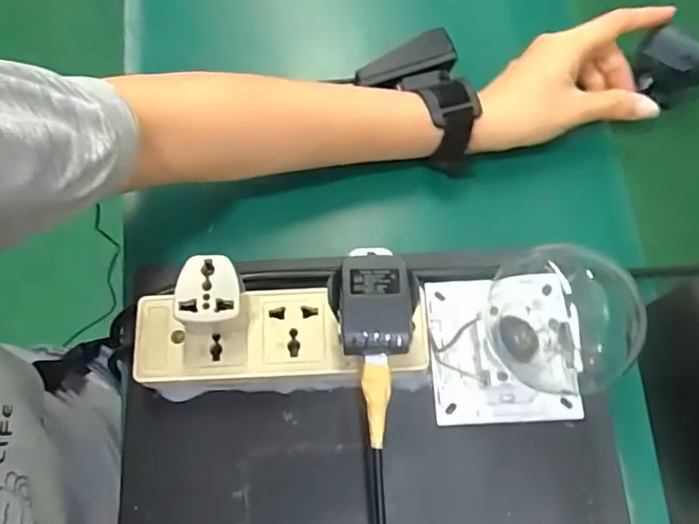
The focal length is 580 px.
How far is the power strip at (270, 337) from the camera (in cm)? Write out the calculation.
Edges: (135, 340), (426, 329)
Real size: about 17.5 cm
Size in the image = sqrt((426 - 135)^2 + (340 - 329)^2) = 291 px
Depth = focal length * real size / size in the image = 580 * 17.5 / 291 = 34.9 cm
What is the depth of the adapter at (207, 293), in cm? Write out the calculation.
Edges: (207, 254), (207, 323)
Real size: about 3.9 cm
Size in the image = 323 - 254 = 69 px
Depth = focal length * real size / size in the image = 580 * 3.9 / 69 = 32.8 cm
